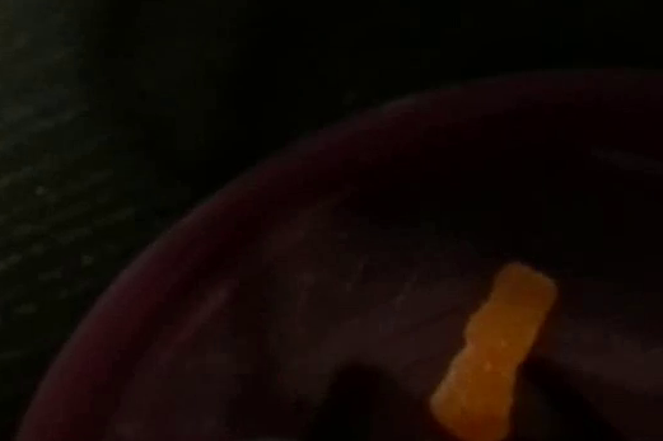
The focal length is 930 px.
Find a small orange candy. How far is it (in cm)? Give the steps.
Pixel: (468, 403)
Endpoints: (458, 438), (539, 274)
Apparent size = √((539 - 458)² + (438 - 274)²) = 183 px
Real size ≈ 3.2 cm
Distance = focal length · real size / apparent size = 930 · 3.2 / 183 = 16.3 cm
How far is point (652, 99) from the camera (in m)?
0.148
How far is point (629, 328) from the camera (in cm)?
16.6
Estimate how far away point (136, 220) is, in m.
0.157
